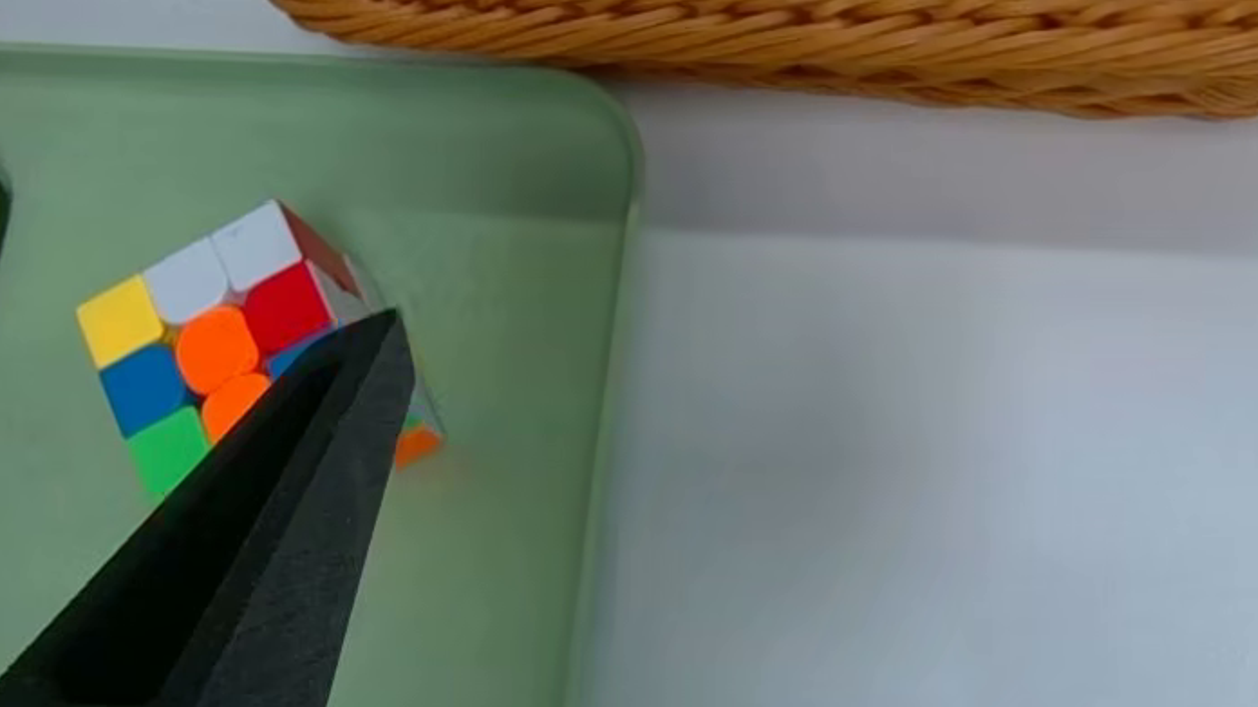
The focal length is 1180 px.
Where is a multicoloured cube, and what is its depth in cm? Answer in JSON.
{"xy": [201, 329], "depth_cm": 27.1}
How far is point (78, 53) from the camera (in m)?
0.35
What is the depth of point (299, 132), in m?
0.34
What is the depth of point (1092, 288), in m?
0.32
